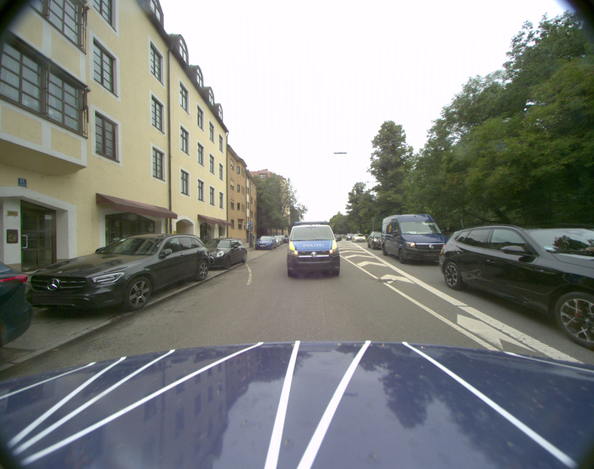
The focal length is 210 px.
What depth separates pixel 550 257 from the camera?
4185 mm

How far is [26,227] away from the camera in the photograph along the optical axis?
310 inches

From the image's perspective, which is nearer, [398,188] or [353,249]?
[353,249]

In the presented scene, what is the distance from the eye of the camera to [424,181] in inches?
835

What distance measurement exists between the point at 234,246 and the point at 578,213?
772 inches

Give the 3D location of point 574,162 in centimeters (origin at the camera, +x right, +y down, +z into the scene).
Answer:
(1099, -297, 830)

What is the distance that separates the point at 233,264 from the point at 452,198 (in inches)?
820

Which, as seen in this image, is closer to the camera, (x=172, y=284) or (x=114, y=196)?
(x=172, y=284)

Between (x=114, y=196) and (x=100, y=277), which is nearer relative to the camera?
(x=100, y=277)

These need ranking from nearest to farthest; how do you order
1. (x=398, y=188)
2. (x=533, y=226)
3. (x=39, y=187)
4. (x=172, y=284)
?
(x=172, y=284) < (x=39, y=187) < (x=533, y=226) < (x=398, y=188)

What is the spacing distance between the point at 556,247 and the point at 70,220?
47.3 feet

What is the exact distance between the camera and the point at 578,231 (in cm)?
1180

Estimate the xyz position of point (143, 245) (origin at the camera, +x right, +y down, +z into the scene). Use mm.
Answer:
(-4173, 233, 5610)

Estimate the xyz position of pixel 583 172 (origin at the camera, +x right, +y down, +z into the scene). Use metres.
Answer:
(13.36, -3.03, 9.76)

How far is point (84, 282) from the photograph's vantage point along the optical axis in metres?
3.81

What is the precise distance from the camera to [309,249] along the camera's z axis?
22.9ft

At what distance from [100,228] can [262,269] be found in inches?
291

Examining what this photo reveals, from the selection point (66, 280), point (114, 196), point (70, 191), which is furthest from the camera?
point (114, 196)

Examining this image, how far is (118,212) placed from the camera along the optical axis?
367 inches

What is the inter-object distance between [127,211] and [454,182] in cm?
2033

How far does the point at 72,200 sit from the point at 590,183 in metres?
22.3

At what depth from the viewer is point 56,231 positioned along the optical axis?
25.8 feet

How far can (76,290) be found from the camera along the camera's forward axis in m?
3.73
